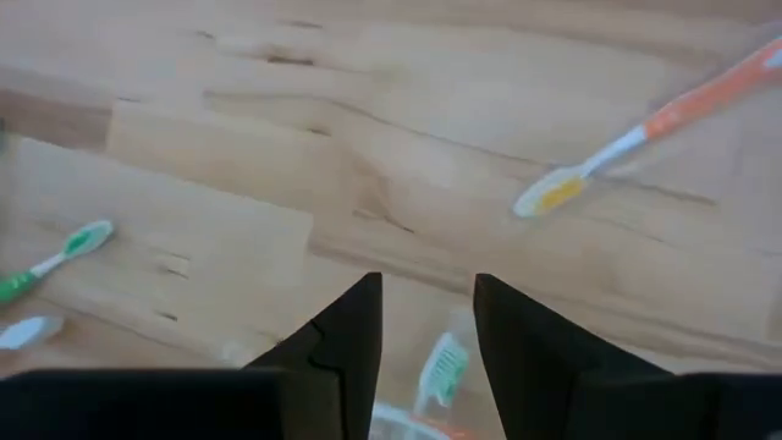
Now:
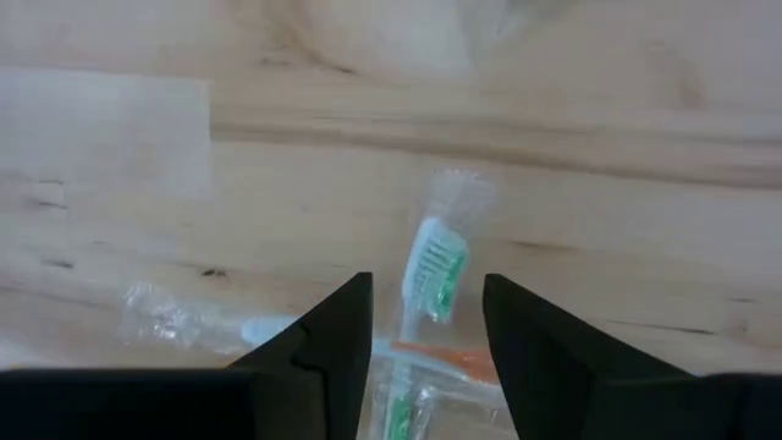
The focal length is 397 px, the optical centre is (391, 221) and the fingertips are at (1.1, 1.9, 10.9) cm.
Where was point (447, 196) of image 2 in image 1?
[461, 320]
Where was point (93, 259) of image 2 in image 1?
[195, 317]
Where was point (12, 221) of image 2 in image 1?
[141, 279]
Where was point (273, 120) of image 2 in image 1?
[352, 249]
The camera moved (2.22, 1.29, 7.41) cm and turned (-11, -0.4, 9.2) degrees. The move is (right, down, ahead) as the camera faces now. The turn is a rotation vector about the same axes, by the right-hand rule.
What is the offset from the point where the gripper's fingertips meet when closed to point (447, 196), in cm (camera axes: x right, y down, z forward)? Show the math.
Same point in image 1: (461, 320)
Lens distortion: small
Without the rotation = (461, 320) rotated by (11, 0.4, -9.2) degrees = (471, 230)
Disparity in y = 230 - 196 = 34 px
Pixels from centre = 230 - 221 = 9 px
Depth = (focal length * move down - pixels from centre * move ahead) / disparity = (397 * 1.29 - 9 * 7.41) / 34 = (512.13 - 66.69) / 34 = 445.44 / 34 = 13.1 cm
Right of the camera = (x - centre x) * depth / focal length = (447 - 391) * 13.1 / 397 = 1.8 cm
Down from the camera = (y - centre y) * depth / focal length = (196 - 221) * 13.1 / 397 = -0.8 cm
Offset = (right, down, depth) - fingertips = (1.8, -0.8, 13.1) - (1.1, 1.9, 10.9) = (0.7, -2.7, 2.2) cm
Between the fingers? no
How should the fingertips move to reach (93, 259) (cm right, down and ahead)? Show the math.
Same point in image 1: (195, 317)
Lens distortion: small
Without the rotation = (195, 317) rotated by (11, 0.4, -9.2) degrees = (216, 268)
Disparity in x = 216 - 93 = 123 px
Pixels from centre = 216 - 391 = -175 px
Depth = (focal length * move right - pixels from centre * move ahead) / disparity = (397 * 2.22 - (-175) * 7.41) / 123 = (881.34 - (-1296.75)) / 123 = 2178.09 / 123 = 17.7 cm
Right of the camera: about -13.5 cm
Down from the camera: about 1.7 cm
Offset = (right, down, depth) - fingertips = (-13.5, 1.7, 17.7) - (1.1, 1.9, 10.9) = (-14.6, -0.2, 6.8) cm
Between the fingers? no
